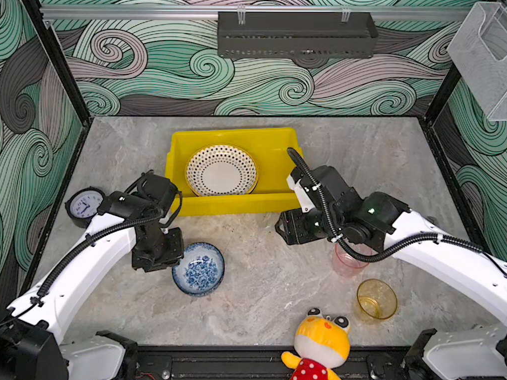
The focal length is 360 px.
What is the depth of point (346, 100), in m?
1.23
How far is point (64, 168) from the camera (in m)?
1.15
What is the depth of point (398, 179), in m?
1.08
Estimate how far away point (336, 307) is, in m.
0.84
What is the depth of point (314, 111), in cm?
126.6
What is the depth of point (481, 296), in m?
0.45
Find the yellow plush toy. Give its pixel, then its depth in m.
(322, 342), 0.722 m
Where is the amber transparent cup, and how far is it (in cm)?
(376, 301), 83.8 cm
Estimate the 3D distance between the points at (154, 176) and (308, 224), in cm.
30.1
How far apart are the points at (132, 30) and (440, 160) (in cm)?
103.6
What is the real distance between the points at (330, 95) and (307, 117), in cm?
10.4
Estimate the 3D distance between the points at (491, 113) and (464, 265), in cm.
52.0
